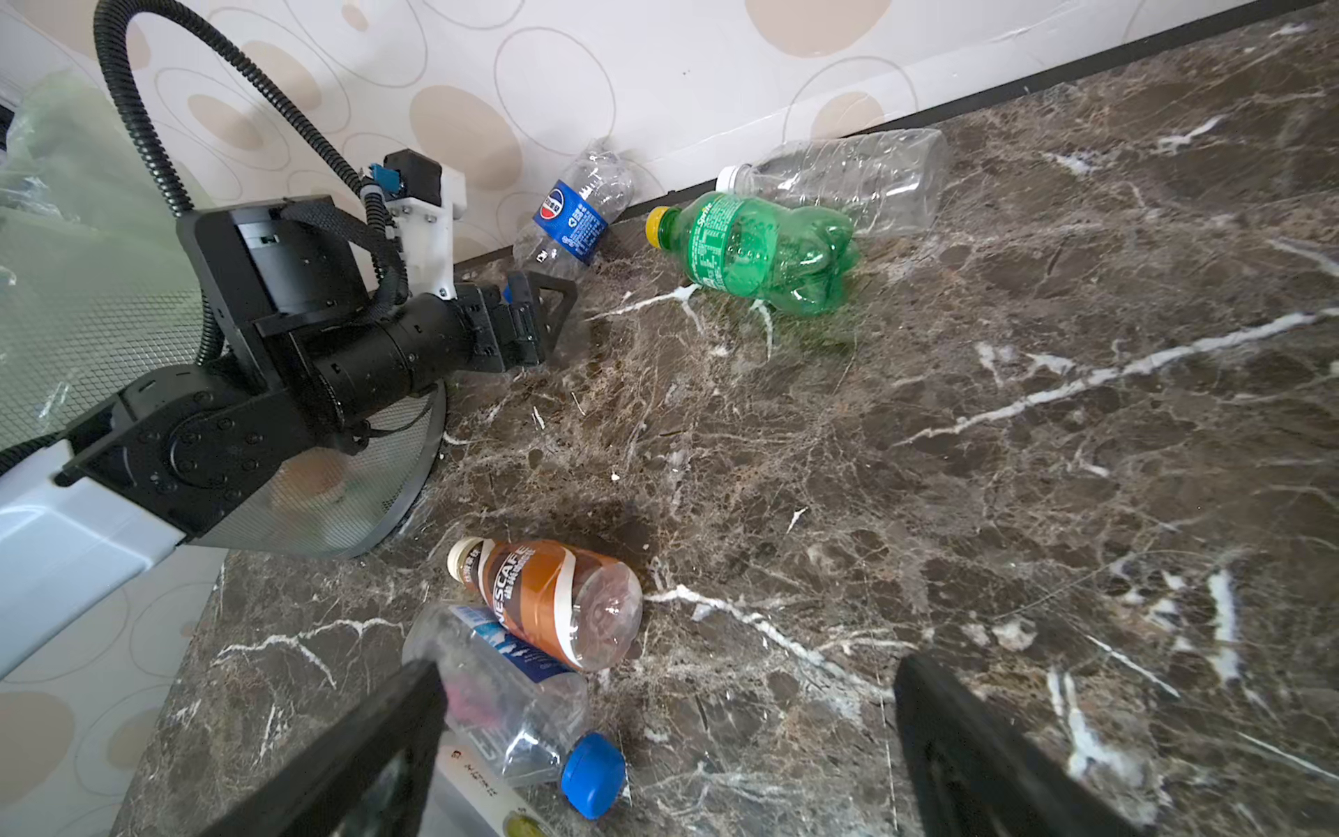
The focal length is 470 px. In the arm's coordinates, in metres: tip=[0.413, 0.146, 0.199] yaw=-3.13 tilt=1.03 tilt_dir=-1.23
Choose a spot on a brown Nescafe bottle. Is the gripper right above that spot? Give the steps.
Brown Nescafe bottle: pixel (551, 602)
Where the gripper would land: (832, 674)
Error right in the picture ≈ -0.131 m
Error up in the picture ≈ 0.034 m
Picture right, in the arm's axes = (cos(yaw), sin(yaw)) = (cos(-3.13), sin(-3.13)) = (-1.000, -0.012)
Picture up, in the arm's axes = (-sin(yaw), cos(yaw)) = (0.012, -1.000)
Move = error right × picture right + error up × picture up = -0.131 × (-1.000, -0.012) + 0.034 × (0.012, -1.000) = (0.131, -0.032) m
Target = tip + move = (0.413, 0.146) + (0.131, -0.032) = (0.544, 0.114) m
Distance to move = √(0.131² + (-0.032)²) = 0.135 m
Lined up (within 0.02 m)? 0.135 ≥ 0.02, so no
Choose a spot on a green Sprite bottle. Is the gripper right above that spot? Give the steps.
Green Sprite bottle: pixel (761, 253)
Where the gripper would land: (832, 674)
Error right in the picture ≈ 0.004 m
Error up in the picture ≈ 0.218 m
Picture right, in the arm's axes = (cos(yaw), sin(yaw)) = (cos(-3.13), sin(-3.13)) = (-1.000, -0.012)
Picture up, in the arm's axes = (-sin(yaw), cos(yaw)) = (0.012, -1.000)
Move = error right × picture right + error up × picture up = 0.004 × (-1.000, -0.012) + 0.218 × (0.012, -1.000) = (-0.001, -0.218) m
Target = tip + move = (0.413, 0.146) + (-0.001, -0.218) = (0.412, -0.072) m
Distance to move = √((-0.001)² + (-0.218)²) = 0.218 m
Lined up (within 0.02 m)? 0.218 ≥ 0.02, so no
